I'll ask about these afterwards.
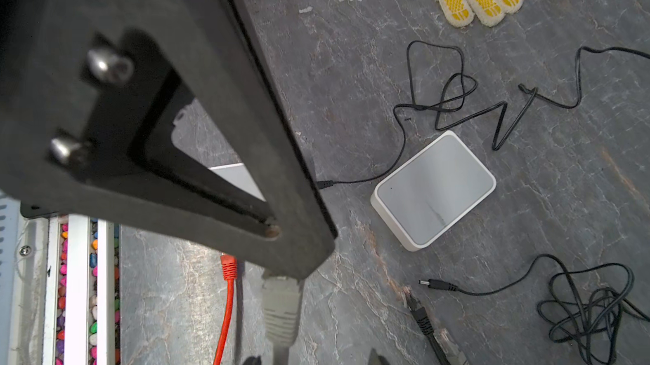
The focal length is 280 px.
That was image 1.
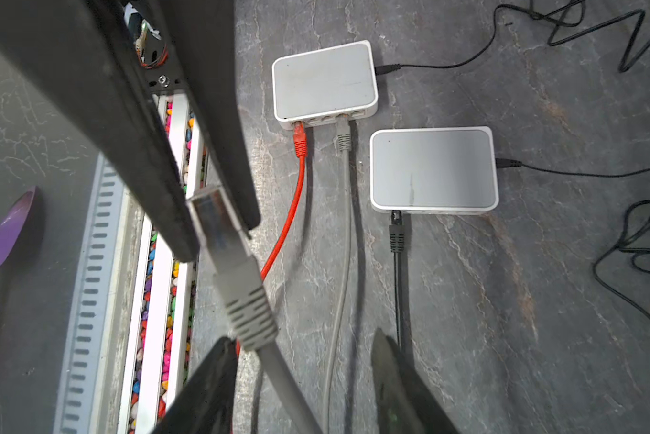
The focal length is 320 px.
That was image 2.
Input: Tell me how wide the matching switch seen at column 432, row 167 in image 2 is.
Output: About 2.8 in.
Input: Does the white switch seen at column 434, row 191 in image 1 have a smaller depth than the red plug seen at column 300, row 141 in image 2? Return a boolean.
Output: True
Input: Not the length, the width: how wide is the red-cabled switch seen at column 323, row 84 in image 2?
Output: About 2.9 in.
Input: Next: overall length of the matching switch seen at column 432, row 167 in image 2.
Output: About 4.1 in.
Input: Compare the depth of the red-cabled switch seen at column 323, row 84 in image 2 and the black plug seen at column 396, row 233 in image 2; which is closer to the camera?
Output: The black plug.
